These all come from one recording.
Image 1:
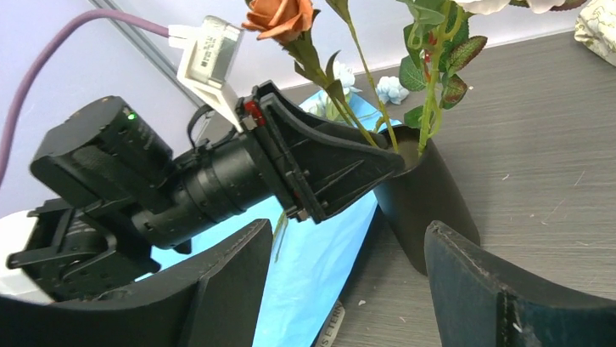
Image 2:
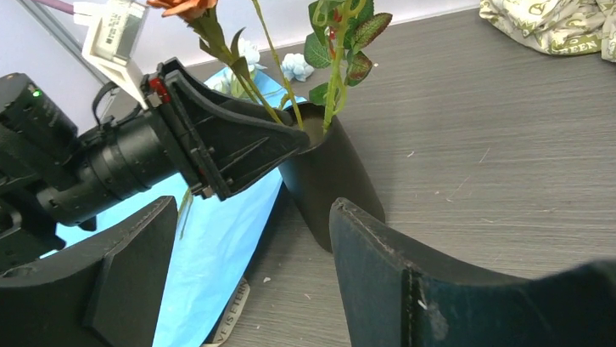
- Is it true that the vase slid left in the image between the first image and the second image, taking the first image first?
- Yes
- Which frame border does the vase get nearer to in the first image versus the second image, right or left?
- Right
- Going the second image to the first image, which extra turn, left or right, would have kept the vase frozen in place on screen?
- Right
